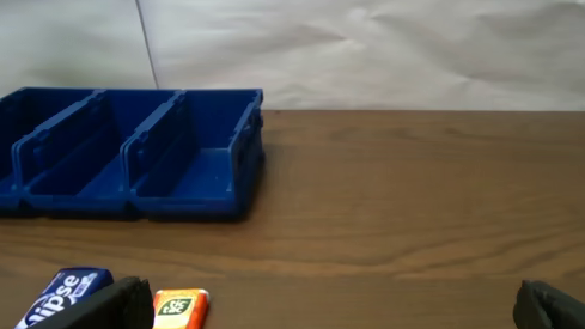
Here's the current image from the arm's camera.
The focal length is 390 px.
The left-right offset of the orange box located at [172, 316] with respect to the end effector is 12 centimeters to the left.
In the photo, the blue bar located at [60, 299] is found to the left of the gripper.
